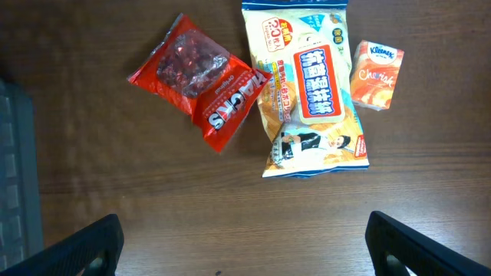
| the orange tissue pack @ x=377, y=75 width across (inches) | 2.1 |
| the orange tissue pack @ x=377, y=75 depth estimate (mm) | 299 |
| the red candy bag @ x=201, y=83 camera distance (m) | 0.303 |
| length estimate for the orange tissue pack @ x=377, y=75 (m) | 0.078 |
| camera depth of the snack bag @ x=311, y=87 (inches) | 11.5 |
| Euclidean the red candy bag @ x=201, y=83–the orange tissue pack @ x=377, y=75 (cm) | 21.3 |
